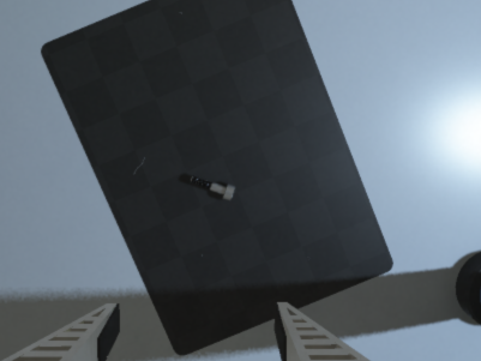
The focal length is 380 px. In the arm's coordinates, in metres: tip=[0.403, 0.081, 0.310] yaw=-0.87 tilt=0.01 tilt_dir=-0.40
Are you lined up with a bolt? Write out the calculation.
Bolt: pixel (216, 187)
Going straight down, the gripper lands at: (212, 186)
Offset right in the image ≈ 0.004 m
Offset up in the image ≈ -0.001 m
Image right, in the arm's axes = (cos(yaw), sin(yaw)) = (cos(-0.87), sin(-0.87)) = (0.645, -0.764)
Image up, in the arm's axes = (-sin(yaw), cos(yaw)) = (0.764, 0.645)
Move = offset right × image right + offset up × image up = 0.004 × (0.645, -0.764) + (-0.001) × (0.764, 0.645) = (0.002, -0.004) m
New position = tip + move = (0.403, 0.081) + (0.002, -0.004) = (0.405, 0.077) m
Distance to move = √(0.002² + (-0.004)²) = 0.004 m
Lined up (within 0.02 m)? 0.004 < 0.02, so yes
